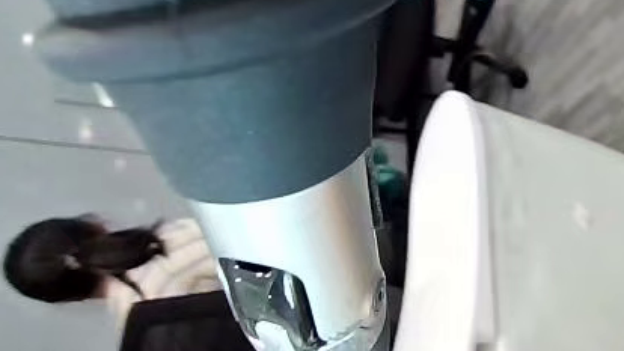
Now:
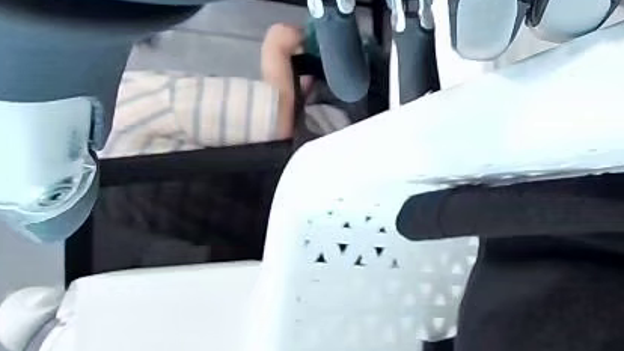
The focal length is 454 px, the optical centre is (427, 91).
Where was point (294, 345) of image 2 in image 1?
out of view
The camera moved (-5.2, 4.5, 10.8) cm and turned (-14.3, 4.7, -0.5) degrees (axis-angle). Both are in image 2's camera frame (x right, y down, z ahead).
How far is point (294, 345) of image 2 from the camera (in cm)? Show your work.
In image 1: out of view, so can't triangulate
Depth by eye ≈ 17.1 cm
